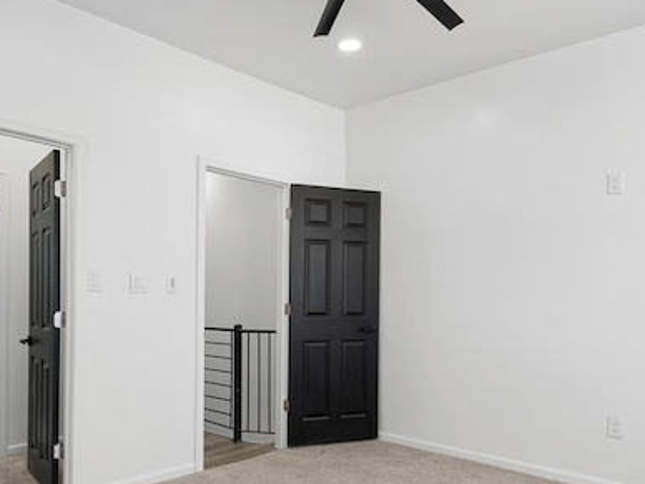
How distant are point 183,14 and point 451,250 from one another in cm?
248

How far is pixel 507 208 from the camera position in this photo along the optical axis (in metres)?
4.27

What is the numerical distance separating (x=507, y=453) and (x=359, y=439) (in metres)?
1.23

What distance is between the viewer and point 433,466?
161 inches

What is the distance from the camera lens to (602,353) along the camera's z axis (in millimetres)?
3725

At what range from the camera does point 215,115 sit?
168 inches

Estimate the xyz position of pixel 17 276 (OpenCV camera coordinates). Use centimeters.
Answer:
(-232, 27, 442)

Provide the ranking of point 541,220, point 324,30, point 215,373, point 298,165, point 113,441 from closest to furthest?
point 324,30 → point 113,441 → point 541,220 → point 298,165 → point 215,373

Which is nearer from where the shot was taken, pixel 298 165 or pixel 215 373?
pixel 298 165

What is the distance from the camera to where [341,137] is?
5.36m

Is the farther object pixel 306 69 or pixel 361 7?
pixel 306 69

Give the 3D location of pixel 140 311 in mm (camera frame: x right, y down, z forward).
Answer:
(-1151, 445, 3669)

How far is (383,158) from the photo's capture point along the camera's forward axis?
5066 mm

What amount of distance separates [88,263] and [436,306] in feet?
8.45

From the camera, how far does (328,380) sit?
4705 millimetres

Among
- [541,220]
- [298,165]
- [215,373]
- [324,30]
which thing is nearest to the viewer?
[324,30]

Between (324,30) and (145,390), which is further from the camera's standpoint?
(145,390)

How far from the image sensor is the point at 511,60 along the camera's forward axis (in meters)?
4.31

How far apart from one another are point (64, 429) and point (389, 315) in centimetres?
265

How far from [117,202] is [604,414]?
3.32 m

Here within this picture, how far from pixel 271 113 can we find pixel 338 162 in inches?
33.4

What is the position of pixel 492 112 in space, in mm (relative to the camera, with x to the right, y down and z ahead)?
(1229, -924, 4412)

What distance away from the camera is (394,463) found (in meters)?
4.16
